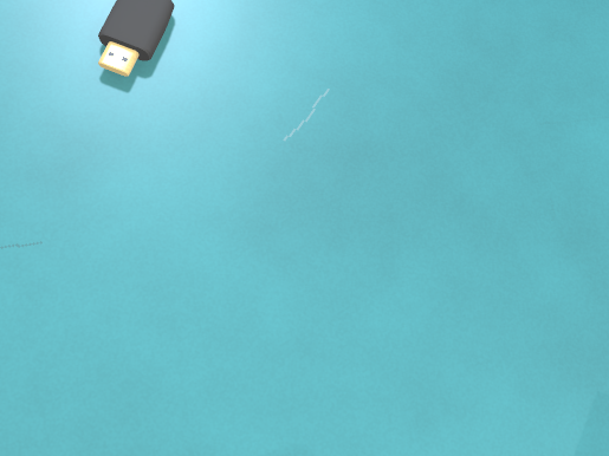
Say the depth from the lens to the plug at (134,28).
about 19.7 centimetres
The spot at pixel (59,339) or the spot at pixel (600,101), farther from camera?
the spot at pixel (600,101)
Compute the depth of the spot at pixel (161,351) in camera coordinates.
about 17.7 centimetres
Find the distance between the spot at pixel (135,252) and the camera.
about 18.4 centimetres
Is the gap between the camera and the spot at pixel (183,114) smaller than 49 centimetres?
yes
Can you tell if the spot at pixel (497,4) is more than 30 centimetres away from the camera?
no
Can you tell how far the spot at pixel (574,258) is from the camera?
about 20.2 centimetres
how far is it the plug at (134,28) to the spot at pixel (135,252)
about 5.9 centimetres
